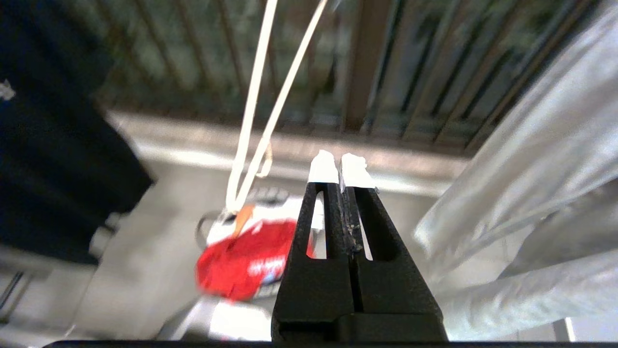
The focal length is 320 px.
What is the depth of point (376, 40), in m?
0.902
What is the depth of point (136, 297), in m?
1.305
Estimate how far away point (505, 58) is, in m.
0.884
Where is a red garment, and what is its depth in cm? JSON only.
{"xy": [243, 260], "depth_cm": 102.1}
